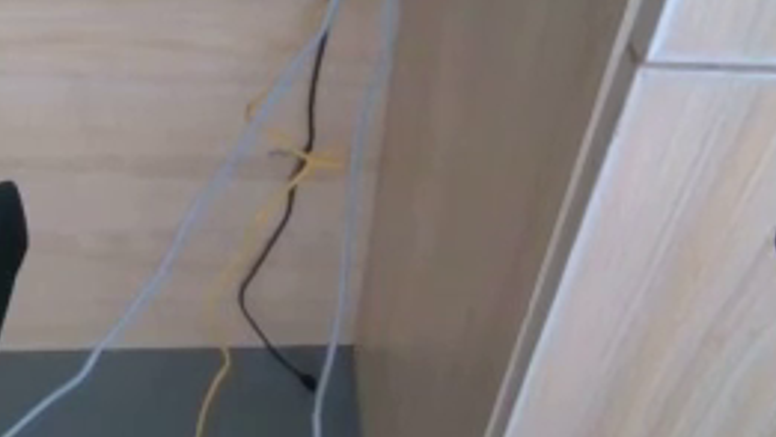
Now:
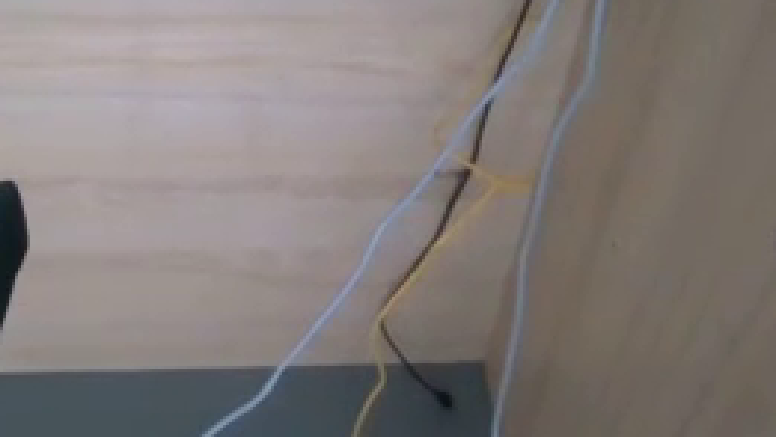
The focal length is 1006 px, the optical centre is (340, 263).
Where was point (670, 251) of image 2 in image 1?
[441, 224]
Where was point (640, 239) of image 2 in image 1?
[426, 214]
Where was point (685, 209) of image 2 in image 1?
[447, 182]
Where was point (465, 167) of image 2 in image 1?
[302, 148]
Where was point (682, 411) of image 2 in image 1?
[445, 385]
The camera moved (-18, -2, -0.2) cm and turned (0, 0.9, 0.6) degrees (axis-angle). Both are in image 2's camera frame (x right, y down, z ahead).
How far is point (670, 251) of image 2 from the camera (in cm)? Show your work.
In image 1: (441, 224)
Lens distortion: small
With the camera's turn undone = (441, 224) rotated by (0, -0.9, -0.6) degrees = (425, 223)
Shift in x = 425 − 670 = -245 px
Pixels from centre = 425 − 340 = 85 px
Depth = (focal length × move right − pixels from centre × move ahead) ÷ shift = (1006 × (-18) − 85 × (-0.2)) ÷ (-245) = (-18108 − (-17)) ÷ (-245) = -18091 ÷ (-245) = 73.8 cm
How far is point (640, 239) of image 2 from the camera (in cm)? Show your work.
In image 1: (426, 214)
Lens distortion: small
With the camera's turn undone = (426, 214) rotated by (0, -0.9, -0.6) degrees = (410, 213)
Shift in x = 410 − 640 = -230 px
Pixels from centre = 410 − 340 = 70 px
Depth = (focal length × move right − pixels from centre × move ahead) ÷ shift = (1006 × (-18) − 70 × (-0.2)) ÷ (-230) = (-18108 − (-14)) ÷ (-230) = -18094 ÷ (-230) = 78.7 cm
